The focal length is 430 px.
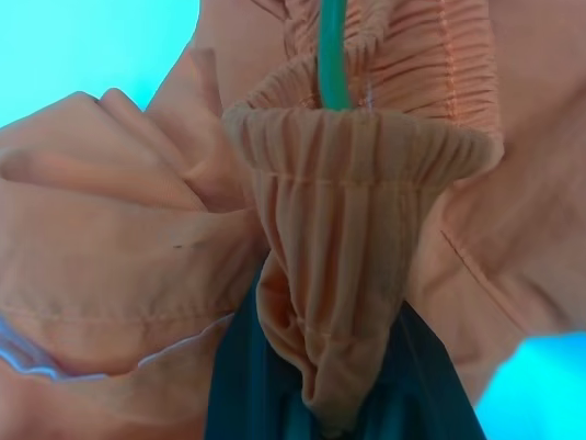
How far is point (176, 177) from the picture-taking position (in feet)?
0.32

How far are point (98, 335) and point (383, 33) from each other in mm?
80

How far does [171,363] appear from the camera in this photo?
8.2 cm

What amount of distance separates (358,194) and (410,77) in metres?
0.04

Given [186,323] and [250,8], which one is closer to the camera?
[186,323]

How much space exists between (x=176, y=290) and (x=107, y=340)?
0.02 m

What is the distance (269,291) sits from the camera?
6.4 centimetres

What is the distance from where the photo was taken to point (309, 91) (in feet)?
0.23

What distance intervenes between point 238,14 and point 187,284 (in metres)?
0.07

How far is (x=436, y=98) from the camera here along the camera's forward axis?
0.09 meters

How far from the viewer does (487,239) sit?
0.304ft

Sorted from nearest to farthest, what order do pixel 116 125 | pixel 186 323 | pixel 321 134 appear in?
pixel 321 134 → pixel 186 323 → pixel 116 125

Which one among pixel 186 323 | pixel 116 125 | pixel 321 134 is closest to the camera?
pixel 321 134

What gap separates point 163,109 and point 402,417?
0.09m

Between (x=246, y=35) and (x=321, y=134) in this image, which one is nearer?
(x=321, y=134)

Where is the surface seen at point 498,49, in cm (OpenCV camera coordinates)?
(4.5, -3.7, 9.5)

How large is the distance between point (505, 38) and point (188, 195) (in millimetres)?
77

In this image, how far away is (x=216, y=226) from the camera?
0.291ft

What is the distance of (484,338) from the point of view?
0.09 metres

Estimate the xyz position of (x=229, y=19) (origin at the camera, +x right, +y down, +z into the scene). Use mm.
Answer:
(-16, -50, 107)

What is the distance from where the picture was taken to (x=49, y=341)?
0.277ft

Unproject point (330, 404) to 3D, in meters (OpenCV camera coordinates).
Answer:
(0.005, 0.026, 0.061)

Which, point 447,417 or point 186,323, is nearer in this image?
point 447,417
